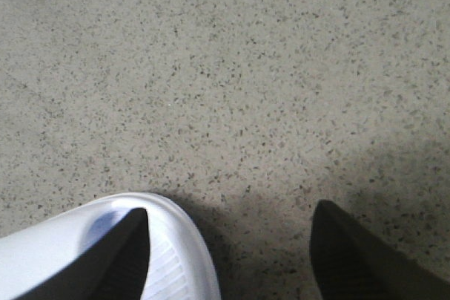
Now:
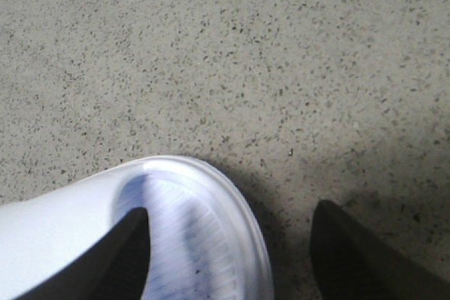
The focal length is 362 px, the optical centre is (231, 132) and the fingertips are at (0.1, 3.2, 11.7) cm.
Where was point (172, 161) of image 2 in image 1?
[138, 199]
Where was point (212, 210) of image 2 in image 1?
[172, 245]
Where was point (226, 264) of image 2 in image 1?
[183, 295]
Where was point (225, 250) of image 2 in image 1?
[182, 282]
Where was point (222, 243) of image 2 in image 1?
[180, 275]
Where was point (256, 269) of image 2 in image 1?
[208, 299]
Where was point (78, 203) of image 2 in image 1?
[49, 240]
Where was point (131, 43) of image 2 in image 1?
[108, 84]
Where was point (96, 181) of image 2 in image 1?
[68, 217]
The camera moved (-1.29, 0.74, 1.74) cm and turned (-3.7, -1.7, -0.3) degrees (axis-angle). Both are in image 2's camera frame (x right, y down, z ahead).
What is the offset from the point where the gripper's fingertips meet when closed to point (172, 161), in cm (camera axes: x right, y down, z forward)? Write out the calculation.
Match in image 1: (138, 199)
Lens distortion: small
With the camera's turn undone = (138, 199) rotated by (3.7, 1.7, 0.3) degrees = (150, 174)
Disparity in x = 150 − 172 = -22 px
Pixels from centre = 150 − 231 = -81 px
Depth = (focal length × move right − pixels from centre × move ahead) ÷ disparity = (362 × (-1.29) − (-81) × 1.74) ÷ (-22) = (-466.98 − (-140.94)) ÷ (-22) = -326.04 ÷ (-22) = 14.8 cm
Right of the camera = (x − centre x) × depth ÷ focal length = (172 − 231) × 14.8 ÷ 362 = -2.4 cm
Down from the camera = (y − centre y) × depth ÷ focal length = (161 − 132) × 14.8 ÷ 362 = 1.2 cm
Offset = (right, down, depth) − fingertips = (-2.4, 1.2, 14.8) − (0.1, 3.2, 11.7) = (-2.5, -2.0, 3.1) cm
Between the fingers? no
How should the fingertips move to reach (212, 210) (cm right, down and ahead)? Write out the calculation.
Match in image 1: (172, 245)
Lens distortion: small
With the camera's turn undone = (172, 245) rotated by (3.7, 1.7, 0.3) degrees = (183, 219)
Disparity in x = 183 − 212 = -29 px
Pixels from centre = 183 − 231 = -48 px
Depth = (focal length × move right − pixels from centre × move ahead) ÷ disparity = (362 × (-1.29) − (-48) × 1.74) ÷ (-29) = (-466.98 − (-83.52)) ÷ (-29) = -383.46 ÷ (-29) = 13.2 cm
Right of the camera = (x − centre x) × depth ÷ focal length = (212 − 231) × 13.2 ÷ 362 = -0.7 cm
Down from the camera = (y − centre y) × depth ÷ focal length = (210 − 132) × 13.2 ÷ 362 = 2.8 cm
Offset = (right, down, depth) − fingertips = (-0.7, 2.8, 13.2) − (0.1, 3.2, 11.7) = (-0.8, -0.4, 1.5) cm
Between the fingers? no
